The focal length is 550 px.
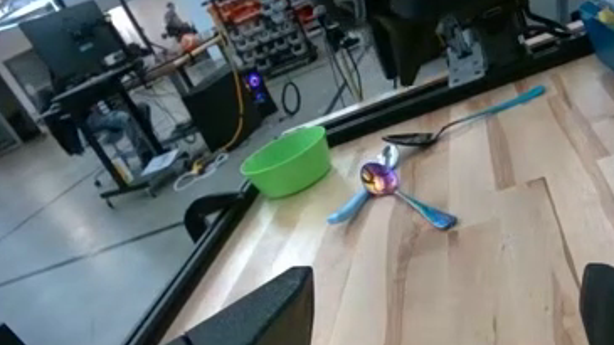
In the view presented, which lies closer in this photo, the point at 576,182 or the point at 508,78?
the point at 576,182

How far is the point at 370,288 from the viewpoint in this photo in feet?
1.405

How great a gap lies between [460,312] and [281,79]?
496.1 cm

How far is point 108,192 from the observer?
478.7 cm

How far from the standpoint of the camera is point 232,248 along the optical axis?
64.2 centimetres

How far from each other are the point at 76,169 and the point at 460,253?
5.654 metres

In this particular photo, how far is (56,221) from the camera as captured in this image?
16.850 ft

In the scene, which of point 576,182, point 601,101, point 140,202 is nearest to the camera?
point 576,182

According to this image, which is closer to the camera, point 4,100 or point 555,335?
point 555,335

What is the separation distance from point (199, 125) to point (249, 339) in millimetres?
4568

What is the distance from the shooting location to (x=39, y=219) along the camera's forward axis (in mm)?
5372

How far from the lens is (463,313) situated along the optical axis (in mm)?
346

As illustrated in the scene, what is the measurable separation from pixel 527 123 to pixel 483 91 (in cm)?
16.4

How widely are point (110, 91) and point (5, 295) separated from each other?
60.60 inches

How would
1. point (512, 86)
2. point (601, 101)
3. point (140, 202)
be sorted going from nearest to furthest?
point (601, 101), point (512, 86), point (140, 202)

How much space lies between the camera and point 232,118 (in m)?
4.700

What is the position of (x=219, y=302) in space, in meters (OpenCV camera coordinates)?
(-0.081, 0.124, 0.534)

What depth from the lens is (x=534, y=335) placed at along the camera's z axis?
29.8cm

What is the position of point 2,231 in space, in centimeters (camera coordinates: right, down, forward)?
(-267.6, 53.4, 533.5)

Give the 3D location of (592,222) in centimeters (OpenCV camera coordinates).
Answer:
(20.5, 3.6, 36.2)

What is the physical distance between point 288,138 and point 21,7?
17.861ft

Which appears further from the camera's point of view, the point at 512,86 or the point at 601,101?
the point at 512,86

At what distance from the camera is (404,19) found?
15.76 inches
